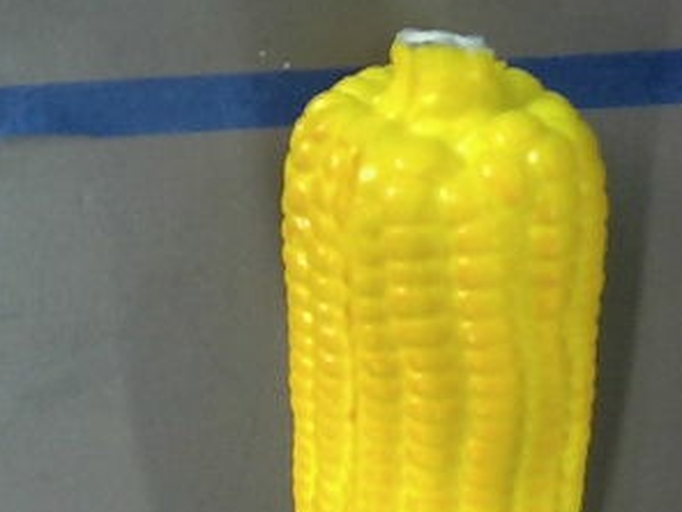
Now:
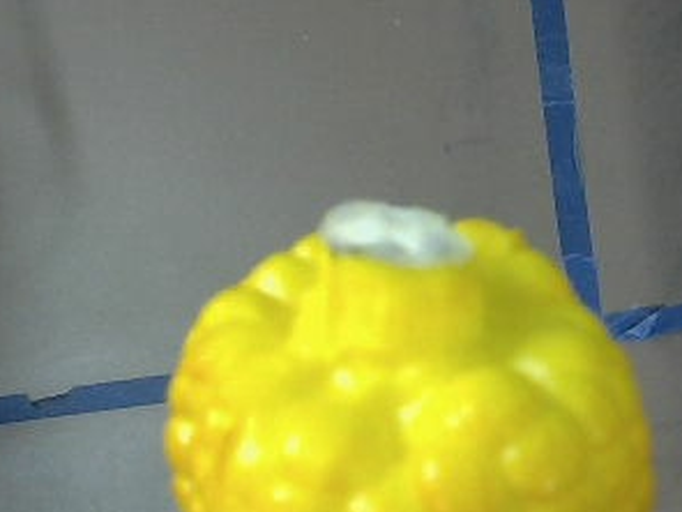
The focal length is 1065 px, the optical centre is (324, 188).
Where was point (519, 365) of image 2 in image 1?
moved
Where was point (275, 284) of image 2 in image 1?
moved
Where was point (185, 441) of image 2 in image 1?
moved
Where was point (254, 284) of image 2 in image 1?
moved
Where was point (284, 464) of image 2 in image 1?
moved
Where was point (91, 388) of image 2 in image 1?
out of view
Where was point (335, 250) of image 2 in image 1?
moved
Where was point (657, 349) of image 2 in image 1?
out of view
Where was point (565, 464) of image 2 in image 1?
moved
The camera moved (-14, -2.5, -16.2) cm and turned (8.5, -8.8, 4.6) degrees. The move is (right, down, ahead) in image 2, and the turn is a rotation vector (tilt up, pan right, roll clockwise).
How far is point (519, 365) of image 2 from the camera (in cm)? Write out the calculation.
Same point in image 1: it moved, so can't triangulate
Depth ≈ 9.2 cm
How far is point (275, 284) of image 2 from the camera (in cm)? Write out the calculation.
Same point in image 1: it moved, so can't triangulate
Depth ≈ 10.7 cm
